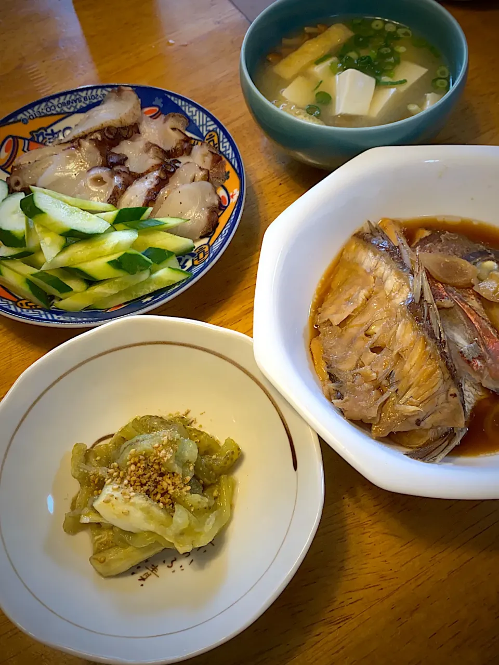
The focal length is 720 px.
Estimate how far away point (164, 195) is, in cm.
37.9
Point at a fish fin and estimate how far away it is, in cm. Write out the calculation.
Position in the image: (428, 301)
Edge pixels: (416, 253), (446, 346)
Size in the image = √((446 − 416)² + (346 − 253)²) = 98 px
Physical size ≈ 4.2 cm
Depth = focal length × physical size / size in the image = 720 × 4.2 / 98 = 30.9 cm
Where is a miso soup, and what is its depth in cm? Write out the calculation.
Position in the image: (354, 74)
Edge pixels: (257, 75), (448, 71)
Size in the image = √((448 − 257)² + (75 − 71)²) = 191 px
Physical size ≈ 10.4 cm
Depth = focal length × physical size / size in the image = 720 × 10.4 / 191 = 39.2 cm
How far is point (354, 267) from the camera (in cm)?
33.1
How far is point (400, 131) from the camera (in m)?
0.34
